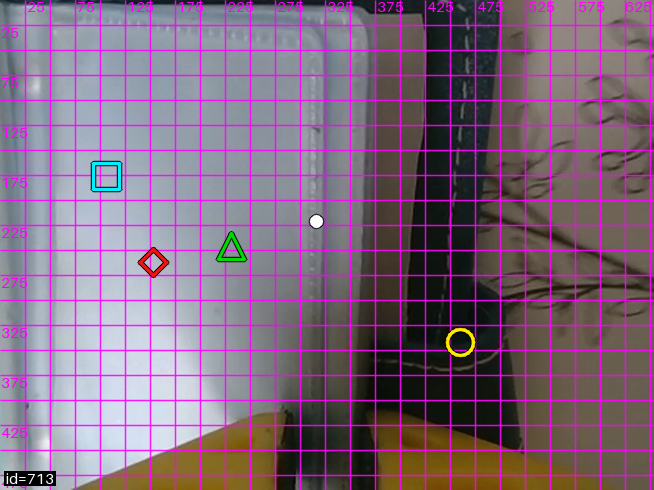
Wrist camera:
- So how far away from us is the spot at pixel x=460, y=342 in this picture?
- It's 0.087 m away.
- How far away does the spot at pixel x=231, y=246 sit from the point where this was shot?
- Maybe 0.089 m.
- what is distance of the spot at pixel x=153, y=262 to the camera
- Its depth is about 0.095 m.
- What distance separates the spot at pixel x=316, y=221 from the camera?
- 0.083 m or so.
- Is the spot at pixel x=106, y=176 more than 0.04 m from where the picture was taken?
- Yes
